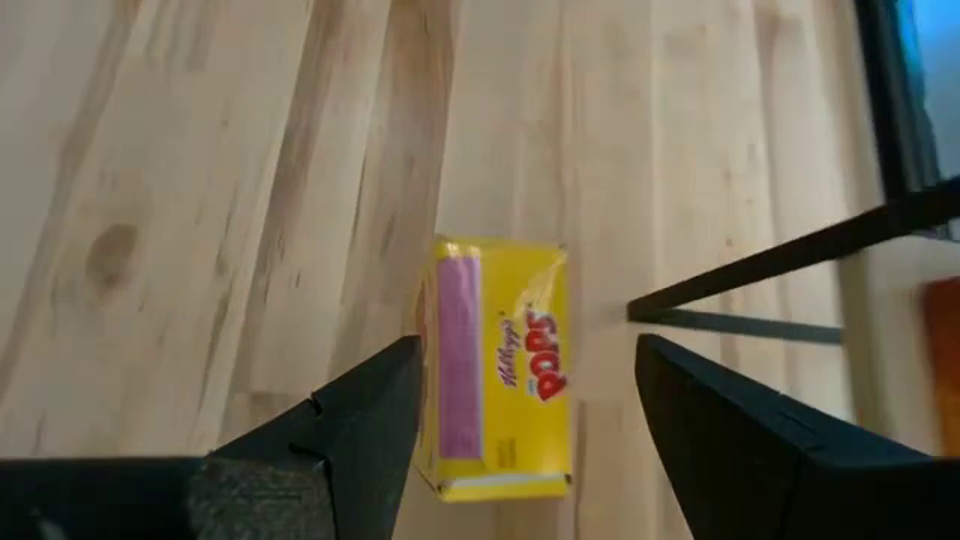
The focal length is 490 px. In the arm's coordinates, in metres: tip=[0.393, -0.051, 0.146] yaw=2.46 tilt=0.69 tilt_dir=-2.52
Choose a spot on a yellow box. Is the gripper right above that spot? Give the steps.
Yellow box: at (491, 452)
Where the gripper would land: (508, 366)
Gap right in the image ≈ -0.005 m
Gap up in the image ≈ -0.022 m
Image right, in the arm's axes = (cos(yaw), sin(yaw)) = (cos(2.46), sin(2.46)) = (-0.777, 0.630)
Image up, in the arm's axes = (-sin(yaw), cos(yaw)) = (-0.630, -0.777)
Move = gap right × image right + gap up × image up = -0.005 × (-0.777, 0.630) + (-0.022) × (-0.630, -0.777) = (0.018, 0.014) m
New position = tip + move = (0.393, -0.051) + (0.018, 0.014) = (0.411, -0.037) m
Distance to move = √(0.018² + 0.014²) = 0.023 m
Lined up (within 0.02 m)? 0.023 ≥ 0.02, so no
